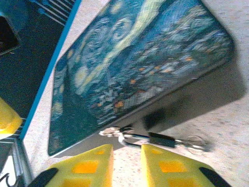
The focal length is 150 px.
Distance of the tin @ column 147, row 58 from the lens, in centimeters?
about 13.3 cm
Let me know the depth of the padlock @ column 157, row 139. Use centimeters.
about 15.7 cm
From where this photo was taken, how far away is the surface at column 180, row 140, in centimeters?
about 17.6 cm
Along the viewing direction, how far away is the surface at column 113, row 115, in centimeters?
about 14.3 cm
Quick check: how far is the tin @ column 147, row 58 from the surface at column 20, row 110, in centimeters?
about 67.6 cm
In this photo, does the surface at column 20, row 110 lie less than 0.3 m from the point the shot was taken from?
nope
